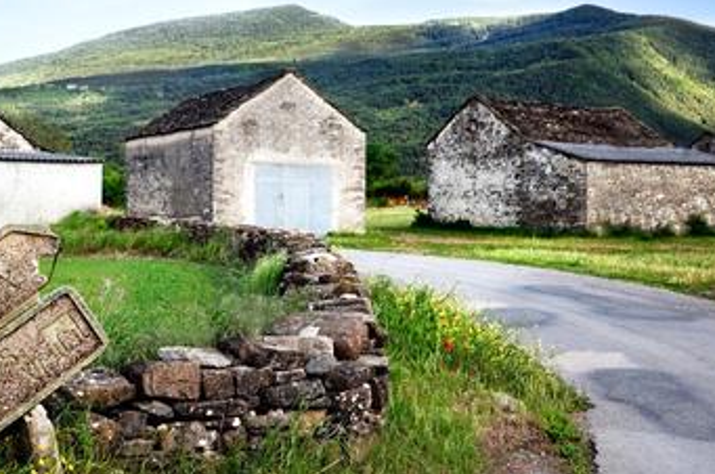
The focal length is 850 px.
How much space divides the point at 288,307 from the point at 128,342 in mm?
2838

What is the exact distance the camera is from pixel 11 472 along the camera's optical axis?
5.04 m

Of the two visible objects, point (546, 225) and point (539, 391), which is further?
point (546, 225)

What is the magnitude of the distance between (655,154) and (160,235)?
26.0m

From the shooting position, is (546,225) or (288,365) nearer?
(288,365)

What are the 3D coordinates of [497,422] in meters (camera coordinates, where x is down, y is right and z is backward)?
(1.67, 1.24, -7.97)

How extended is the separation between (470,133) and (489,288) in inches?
936

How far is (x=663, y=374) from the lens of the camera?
1032cm

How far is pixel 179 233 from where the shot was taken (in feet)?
67.3

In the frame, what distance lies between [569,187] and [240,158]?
13583 millimetres

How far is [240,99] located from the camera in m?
31.3

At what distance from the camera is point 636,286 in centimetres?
1866

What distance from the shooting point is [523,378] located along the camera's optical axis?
30.0ft

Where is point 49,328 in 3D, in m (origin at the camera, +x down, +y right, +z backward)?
(0.58, -1.94, -5.19)

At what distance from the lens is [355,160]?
34.1 meters

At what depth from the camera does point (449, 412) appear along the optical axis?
742 cm

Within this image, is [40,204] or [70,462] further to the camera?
[40,204]

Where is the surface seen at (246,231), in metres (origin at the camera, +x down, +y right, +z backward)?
(-0.10, -2.25, -17.09)

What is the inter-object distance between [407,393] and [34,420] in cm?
359

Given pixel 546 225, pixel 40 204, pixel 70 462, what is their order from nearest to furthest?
pixel 70 462
pixel 40 204
pixel 546 225

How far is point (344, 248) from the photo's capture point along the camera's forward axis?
26542 mm

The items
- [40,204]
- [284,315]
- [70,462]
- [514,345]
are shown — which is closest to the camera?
[70,462]

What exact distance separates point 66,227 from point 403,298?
15809mm
